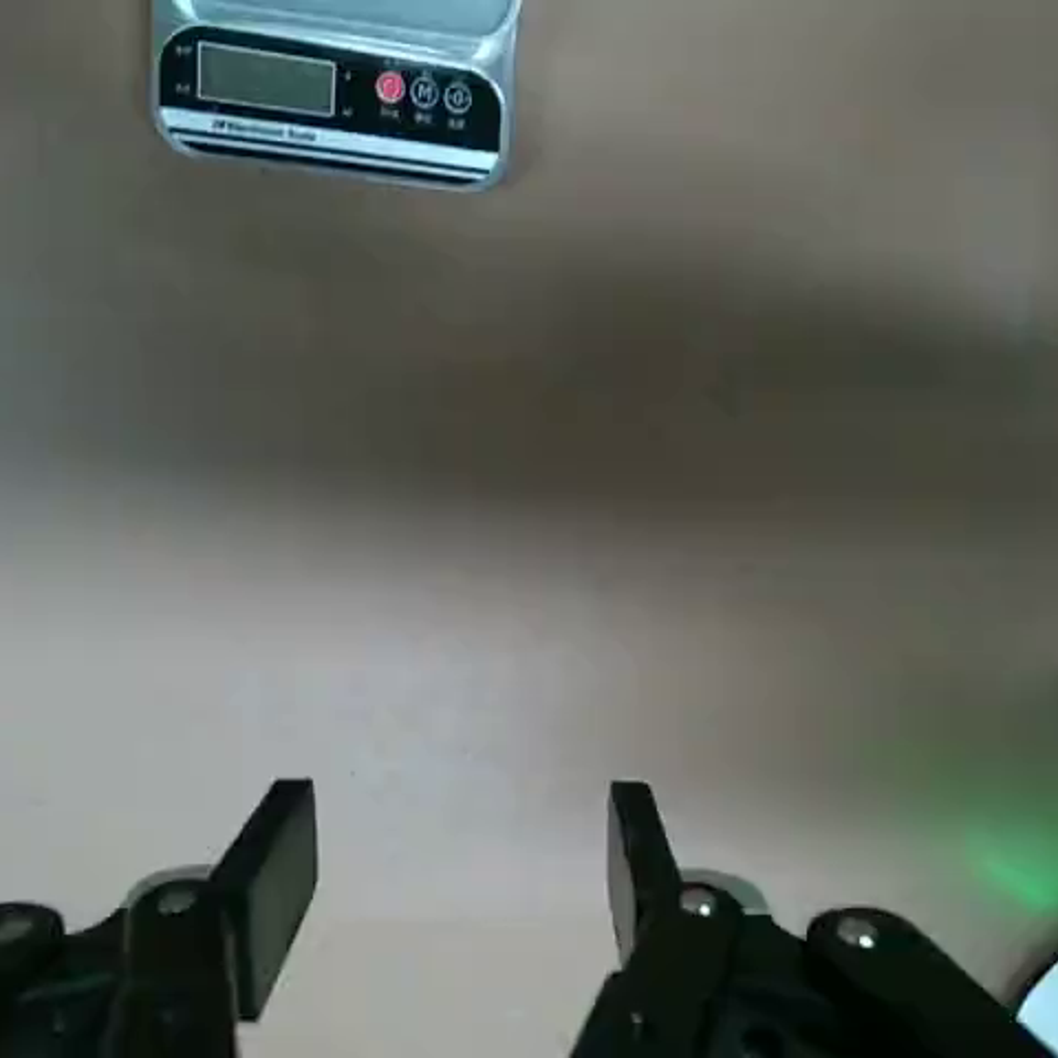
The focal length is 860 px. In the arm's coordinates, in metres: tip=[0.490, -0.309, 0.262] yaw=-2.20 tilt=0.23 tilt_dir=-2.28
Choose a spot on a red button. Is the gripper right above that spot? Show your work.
Red button: pixel (391, 82)
Spot straight below the gripper: (377, 568)
Gap right in the picture ≈ 0.009 m
Gap up in the picture ≈ 0.213 m
Picture right, in the arm's axes = (cos(yaw), sin(yaw)) = (cos(-2.20), sin(-2.20)) = (-0.589, -0.808)
Picture up, in the arm's axes = (-sin(yaw), cos(yaw)) = (0.808, -0.589)
Move = gap right × picture right + gap up × picture up = 0.009 × (-0.589, -0.808) + 0.213 × (0.808, -0.589) = (0.167, -0.133) m
New position = tip + move = (0.490, -0.309) + (0.167, -0.133) = (0.657, -0.442) m
Distance to move = √(0.167² + (-0.133)²) = 0.213 m
Lined up (within 0.02 m)? 0.213 ≥ 0.02, so no
